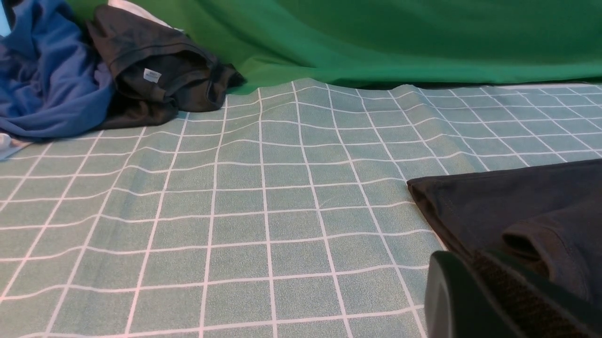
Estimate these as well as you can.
> farther from camera: point (327, 172) or point (573, 97)?
point (573, 97)
> farther from camera: point (491, 172) or point (236, 44)?
point (236, 44)
> farther from camera: point (126, 217) or point (497, 125)?
point (497, 125)
> Please estimate how far point (497, 125) lies from point (126, 217). Round it.
~43 cm
> Camera-to-point (248, 189) range? Round it.
~41 cm
> How far is point (248, 189) from point (491, 172)? Round it.
~24 cm
